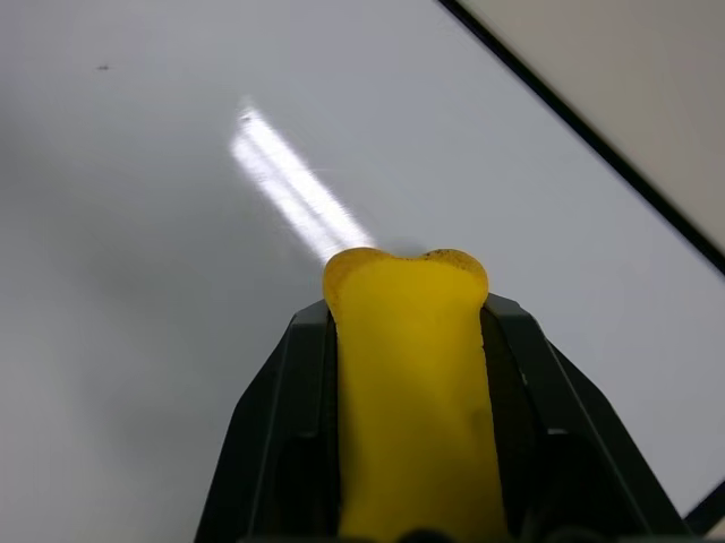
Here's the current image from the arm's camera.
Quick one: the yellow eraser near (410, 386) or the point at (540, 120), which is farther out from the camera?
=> the point at (540, 120)
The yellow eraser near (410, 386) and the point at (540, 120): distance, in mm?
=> approximately 89 mm
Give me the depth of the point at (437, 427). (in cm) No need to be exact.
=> approximately 7 cm
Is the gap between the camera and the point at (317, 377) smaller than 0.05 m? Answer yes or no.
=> no
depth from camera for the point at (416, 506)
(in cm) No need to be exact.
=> approximately 6 cm
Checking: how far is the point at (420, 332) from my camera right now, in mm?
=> approximately 76 mm
